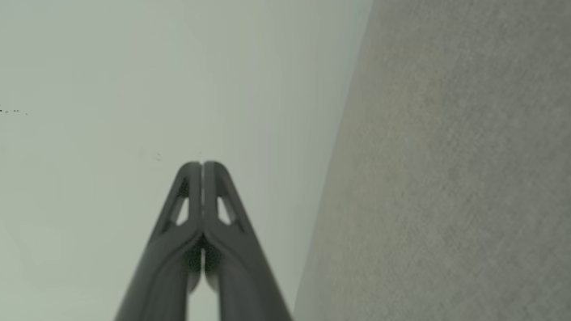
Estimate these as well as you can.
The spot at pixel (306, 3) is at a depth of 55.4 centimeters.
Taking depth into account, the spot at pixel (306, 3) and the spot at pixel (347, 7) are 5.6 centimeters apart.
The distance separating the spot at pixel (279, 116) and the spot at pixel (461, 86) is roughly 43.4 centimeters.
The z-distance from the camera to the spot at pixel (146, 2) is 51.3 centimeters.
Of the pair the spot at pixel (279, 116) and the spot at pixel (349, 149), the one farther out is the spot at pixel (279, 116).
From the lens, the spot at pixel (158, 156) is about 63.7 centimeters away.
